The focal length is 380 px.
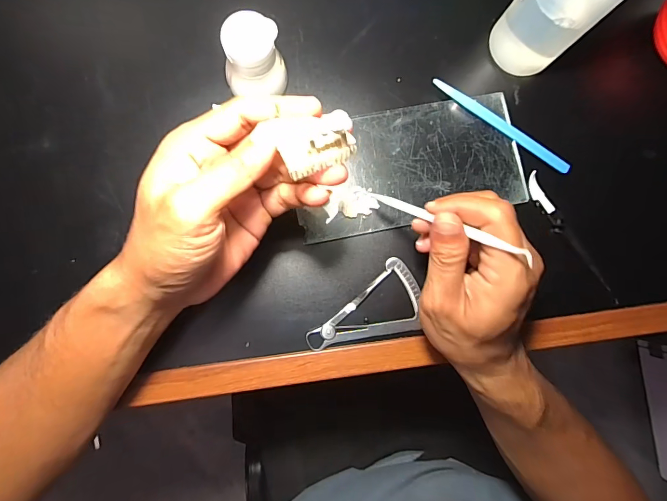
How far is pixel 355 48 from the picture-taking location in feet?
1.11

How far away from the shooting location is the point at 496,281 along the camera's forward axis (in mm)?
230

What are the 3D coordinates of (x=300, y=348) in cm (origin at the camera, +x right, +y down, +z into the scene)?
(-2.7, 7.9, 31.4)

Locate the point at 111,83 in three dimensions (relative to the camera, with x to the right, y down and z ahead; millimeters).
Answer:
(-187, -141, 317)

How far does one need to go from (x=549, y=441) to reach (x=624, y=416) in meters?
1.08

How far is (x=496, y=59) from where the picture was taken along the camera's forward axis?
1.120 feet

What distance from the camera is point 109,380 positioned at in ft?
0.80

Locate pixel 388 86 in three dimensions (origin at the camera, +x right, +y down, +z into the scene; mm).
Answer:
(49, -147, 335)

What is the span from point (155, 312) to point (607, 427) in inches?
52.34

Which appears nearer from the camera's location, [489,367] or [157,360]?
[489,367]

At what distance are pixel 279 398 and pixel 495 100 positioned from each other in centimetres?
49.1

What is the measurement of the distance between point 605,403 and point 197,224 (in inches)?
52.43

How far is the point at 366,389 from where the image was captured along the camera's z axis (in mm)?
587

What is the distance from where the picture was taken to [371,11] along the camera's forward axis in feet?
1.11

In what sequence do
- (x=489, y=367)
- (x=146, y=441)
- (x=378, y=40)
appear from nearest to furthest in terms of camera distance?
(x=489, y=367) < (x=378, y=40) < (x=146, y=441)

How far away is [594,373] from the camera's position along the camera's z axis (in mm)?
1119

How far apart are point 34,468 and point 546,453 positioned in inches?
14.20

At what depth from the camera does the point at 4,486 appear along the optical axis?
0.783 ft

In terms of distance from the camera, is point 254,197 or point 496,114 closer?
point 254,197

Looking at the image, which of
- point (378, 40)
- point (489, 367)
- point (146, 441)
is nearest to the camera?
point (489, 367)

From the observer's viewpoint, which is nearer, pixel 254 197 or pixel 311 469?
pixel 254 197

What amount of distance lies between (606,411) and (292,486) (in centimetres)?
100.9

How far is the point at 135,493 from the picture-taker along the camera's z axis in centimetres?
104.6
